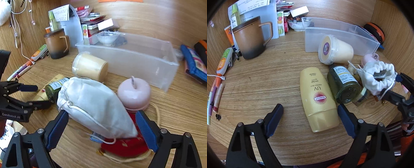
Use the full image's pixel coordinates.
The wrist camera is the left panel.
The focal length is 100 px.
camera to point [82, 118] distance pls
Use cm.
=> About 9.6 centimetres from the camera.
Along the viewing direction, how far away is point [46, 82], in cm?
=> Roughly 24.7 centimetres.
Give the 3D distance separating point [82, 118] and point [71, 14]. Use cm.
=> roughly 40.1 centimetres
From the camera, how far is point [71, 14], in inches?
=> 11.7 inches.
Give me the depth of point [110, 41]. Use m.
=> Approximately 0.351 metres.
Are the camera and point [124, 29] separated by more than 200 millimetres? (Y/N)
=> Y.
